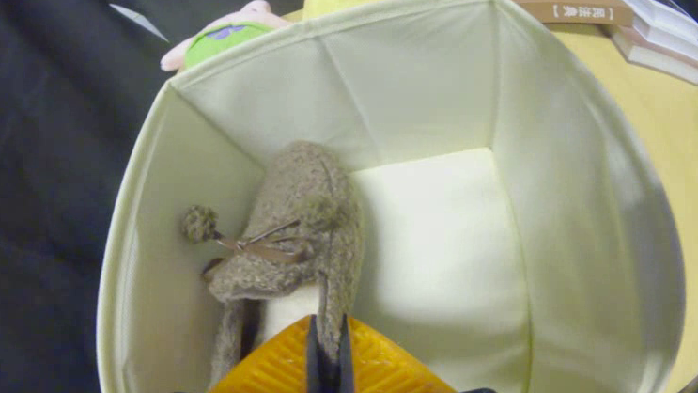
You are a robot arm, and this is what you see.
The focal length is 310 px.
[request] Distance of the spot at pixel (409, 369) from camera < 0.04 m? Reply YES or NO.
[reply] NO.
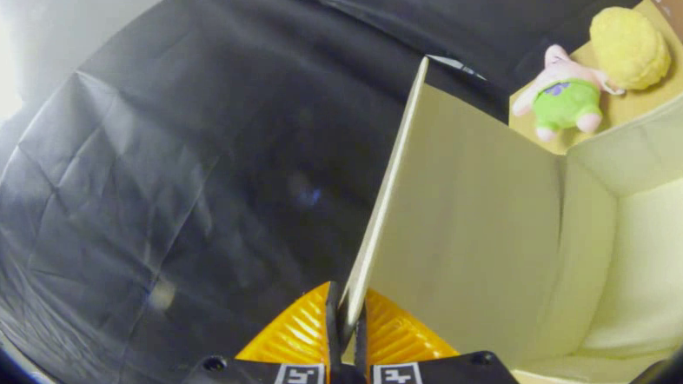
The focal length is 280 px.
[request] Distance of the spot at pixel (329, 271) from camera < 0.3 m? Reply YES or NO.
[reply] NO.
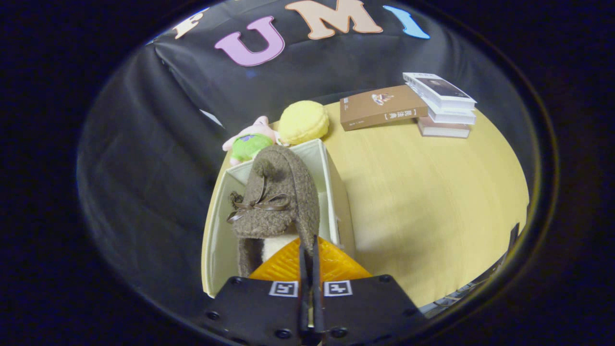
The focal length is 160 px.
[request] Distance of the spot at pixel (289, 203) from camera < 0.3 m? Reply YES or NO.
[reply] YES.
